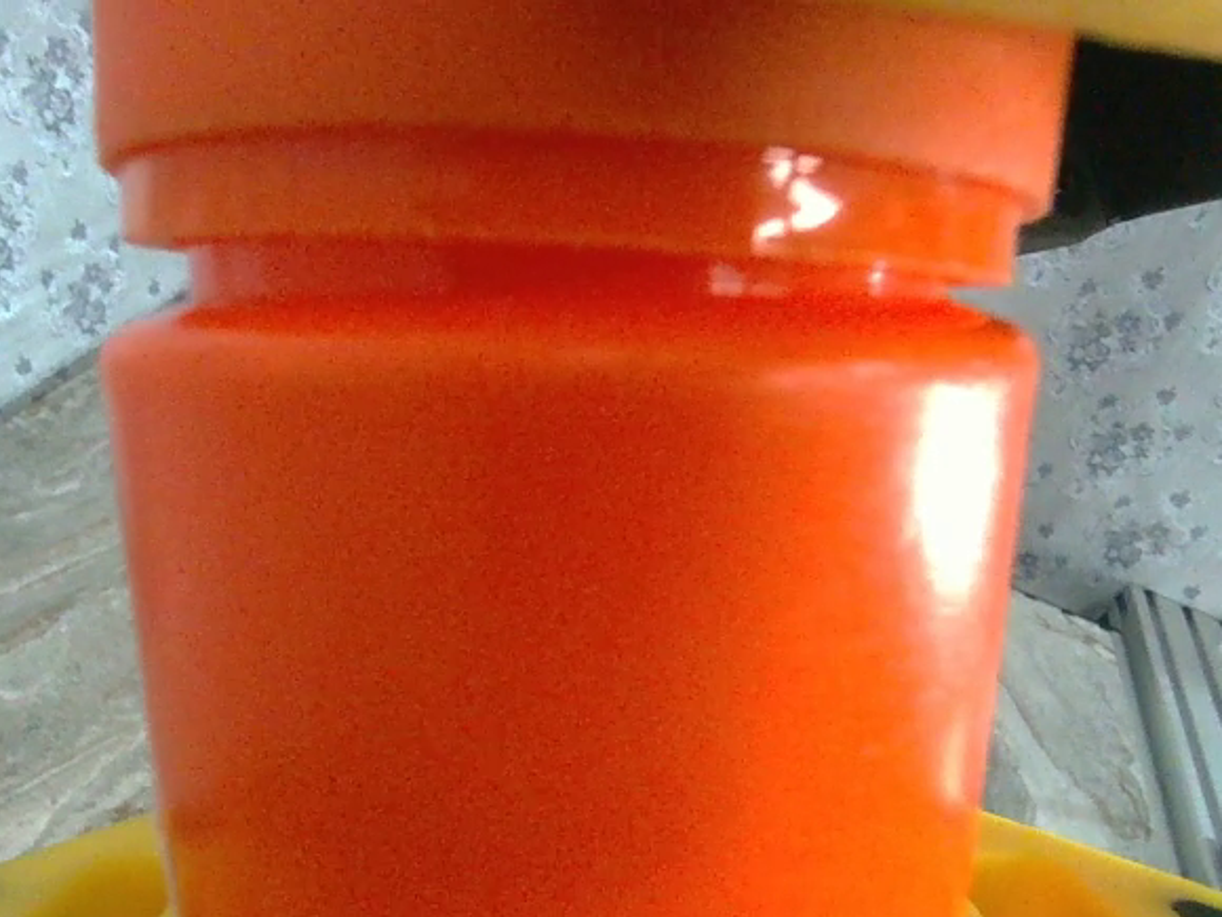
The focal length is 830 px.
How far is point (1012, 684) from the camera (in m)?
0.525
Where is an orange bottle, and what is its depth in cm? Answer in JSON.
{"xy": [569, 437], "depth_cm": 4.3}
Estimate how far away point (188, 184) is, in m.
0.049
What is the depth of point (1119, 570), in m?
0.634
